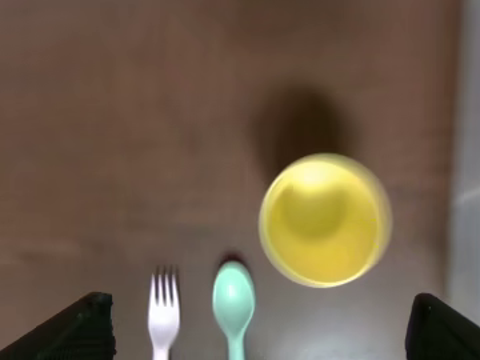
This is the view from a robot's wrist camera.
Prompt: Forward distance along the approach axis, fingertips to the spoon at (234,302) in centimetres? Answer in JSON.
Response: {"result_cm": 18.8}

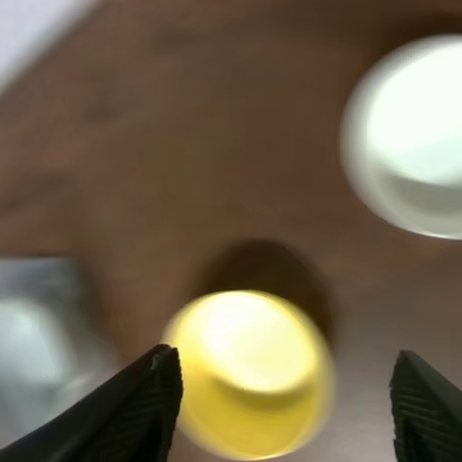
Prompt: Forward distance along the approach axis, fingertips to the yellow bowl at (254,357) in centimetres? Answer in JSON.
Response: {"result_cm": 19.2}

